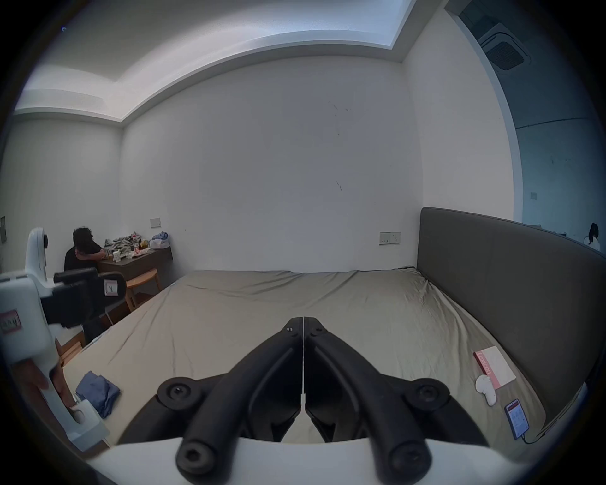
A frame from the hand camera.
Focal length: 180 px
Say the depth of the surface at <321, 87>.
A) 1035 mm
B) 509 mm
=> A)
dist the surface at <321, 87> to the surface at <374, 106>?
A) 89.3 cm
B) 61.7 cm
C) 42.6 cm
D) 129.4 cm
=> C)
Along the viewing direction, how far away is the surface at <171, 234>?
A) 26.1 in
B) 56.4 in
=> B)
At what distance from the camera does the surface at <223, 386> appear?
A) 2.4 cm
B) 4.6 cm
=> B)
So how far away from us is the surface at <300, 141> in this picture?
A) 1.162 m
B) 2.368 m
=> A)
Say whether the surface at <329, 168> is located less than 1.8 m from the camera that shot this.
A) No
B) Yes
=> B)
